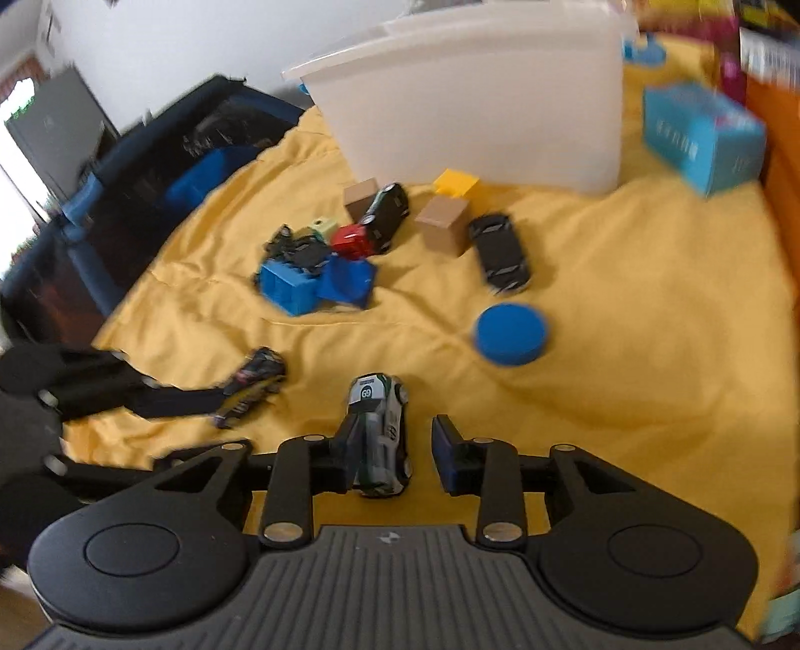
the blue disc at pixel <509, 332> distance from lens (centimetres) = 19.1
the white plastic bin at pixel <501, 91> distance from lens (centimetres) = 20.3
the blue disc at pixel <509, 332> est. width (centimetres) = 3.9
